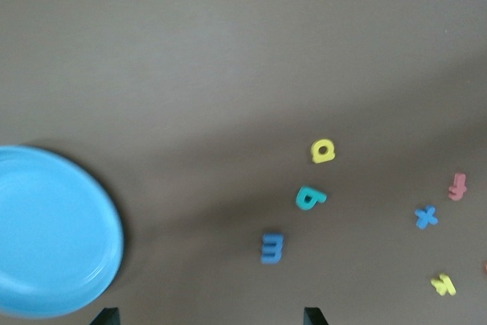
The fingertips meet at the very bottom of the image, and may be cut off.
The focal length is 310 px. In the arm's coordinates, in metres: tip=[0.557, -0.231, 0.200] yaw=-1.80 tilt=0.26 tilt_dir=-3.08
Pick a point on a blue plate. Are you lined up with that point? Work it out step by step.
Blue plate: at (48, 229)
Where the gripper would land: (209, 192)
Error right in the image ≈ -0.181 m
Error up in the image ≈ -0.032 m
Image right, in the arm's axes = (cos(yaw), sin(yaw)) = (cos(-1.80), sin(-1.80)) = (-0.227, -0.974)
Image up, in the arm's axes = (-sin(yaw), cos(yaw)) = (0.974, -0.227)
Move = error right · image right + error up · image up = -0.181 · (-0.227, -0.974) + (-0.032) · (0.974, -0.227) = (0.010, 0.184) m
Target = tip + move = (0.557, -0.231) + (0.010, 0.184) = (0.567, -0.047) m
Length of the move = √(0.010² + 0.184²) = 0.184 m
Lined up (within 0.02 m)? 0.184 ≥ 0.02, so no
